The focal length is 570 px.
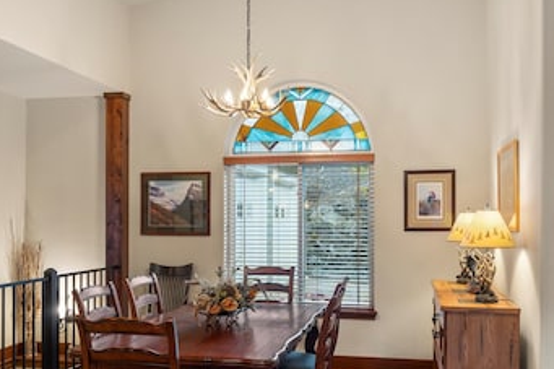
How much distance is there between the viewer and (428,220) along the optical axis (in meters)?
5.13

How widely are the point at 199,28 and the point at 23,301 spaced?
10.2ft

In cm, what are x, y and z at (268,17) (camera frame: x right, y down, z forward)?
(-7, -160, 560)

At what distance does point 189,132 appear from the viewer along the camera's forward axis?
5.74 m

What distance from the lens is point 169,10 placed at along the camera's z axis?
5866 millimetres

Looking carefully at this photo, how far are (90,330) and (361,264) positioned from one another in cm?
329

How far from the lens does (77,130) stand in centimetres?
593

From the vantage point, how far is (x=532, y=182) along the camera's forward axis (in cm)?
319

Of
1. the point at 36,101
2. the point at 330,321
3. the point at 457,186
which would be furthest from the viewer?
the point at 36,101

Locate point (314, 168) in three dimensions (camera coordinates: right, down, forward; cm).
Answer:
(36, -15, 545)

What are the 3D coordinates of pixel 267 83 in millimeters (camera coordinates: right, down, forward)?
(-87, -960, 5547)

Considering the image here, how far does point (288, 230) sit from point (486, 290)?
227cm

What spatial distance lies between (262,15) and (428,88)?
1.74 m

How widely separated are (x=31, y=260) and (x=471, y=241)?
4.39m

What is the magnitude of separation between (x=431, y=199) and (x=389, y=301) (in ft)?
3.35

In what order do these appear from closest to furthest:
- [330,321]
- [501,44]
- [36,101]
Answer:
[330,321] < [501,44] < [36,101]

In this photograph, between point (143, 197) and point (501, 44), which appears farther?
point (143, 197)

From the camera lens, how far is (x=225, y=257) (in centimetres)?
560

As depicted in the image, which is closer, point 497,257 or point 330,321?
point 330,321

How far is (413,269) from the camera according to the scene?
5142mm

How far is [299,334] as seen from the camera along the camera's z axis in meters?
3.17

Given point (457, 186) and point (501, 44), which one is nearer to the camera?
point (501, 44)

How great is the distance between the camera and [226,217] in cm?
560
